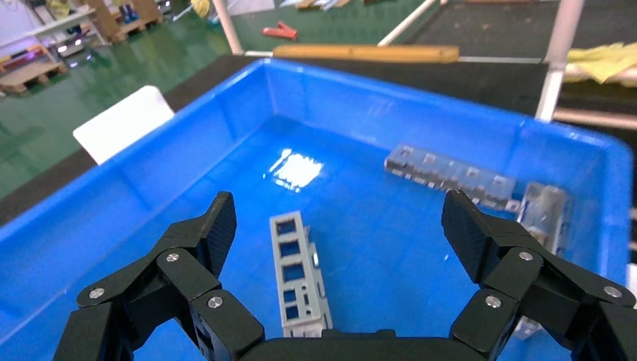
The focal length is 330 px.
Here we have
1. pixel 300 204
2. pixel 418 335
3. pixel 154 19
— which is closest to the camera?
pixel 418 335

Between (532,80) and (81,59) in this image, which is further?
(81,59)

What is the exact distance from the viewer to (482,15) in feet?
3.86

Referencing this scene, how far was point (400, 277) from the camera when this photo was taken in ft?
0.82

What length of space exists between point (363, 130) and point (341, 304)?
7.39 inches

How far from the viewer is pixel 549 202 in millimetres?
260

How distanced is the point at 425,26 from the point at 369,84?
1052 mm

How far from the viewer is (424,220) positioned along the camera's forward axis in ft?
0.93

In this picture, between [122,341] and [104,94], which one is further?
[104,94]

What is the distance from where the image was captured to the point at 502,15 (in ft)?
3.76

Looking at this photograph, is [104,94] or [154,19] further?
[154,19]

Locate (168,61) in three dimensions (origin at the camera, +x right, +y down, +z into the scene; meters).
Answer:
(-1.699, -1.389, 3.664)

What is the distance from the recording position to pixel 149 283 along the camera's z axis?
103 mm

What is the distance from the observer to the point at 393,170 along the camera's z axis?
0.32 metres

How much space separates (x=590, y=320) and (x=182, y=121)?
1.048 ft

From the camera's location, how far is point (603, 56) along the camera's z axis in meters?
0.73

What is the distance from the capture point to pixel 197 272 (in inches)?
3.85

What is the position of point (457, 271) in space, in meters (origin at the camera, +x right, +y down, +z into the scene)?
(0.106, 0.066, 0.248)

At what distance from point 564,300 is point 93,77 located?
4.46 metres

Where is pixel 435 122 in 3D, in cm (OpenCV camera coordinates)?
(10.7, -5.7, 30.0)

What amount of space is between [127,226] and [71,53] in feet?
16.86

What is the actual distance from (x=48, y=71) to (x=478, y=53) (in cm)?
468.3

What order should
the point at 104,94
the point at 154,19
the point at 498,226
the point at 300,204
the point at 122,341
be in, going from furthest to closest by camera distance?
the point at 154,19
the point at 104,94
the point at 300,204
the point at 498,226
the point at 122,341
